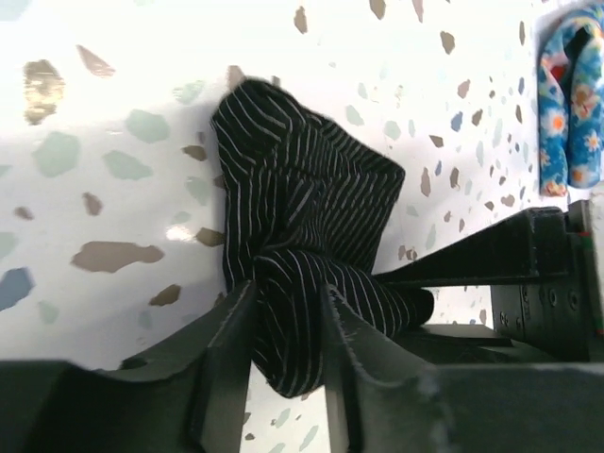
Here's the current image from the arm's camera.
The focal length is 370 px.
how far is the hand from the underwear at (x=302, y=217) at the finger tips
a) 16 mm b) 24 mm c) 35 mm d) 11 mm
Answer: c
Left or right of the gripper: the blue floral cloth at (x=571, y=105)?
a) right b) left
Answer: a
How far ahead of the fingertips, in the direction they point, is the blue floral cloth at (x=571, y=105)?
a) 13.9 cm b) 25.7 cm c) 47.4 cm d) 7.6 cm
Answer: b
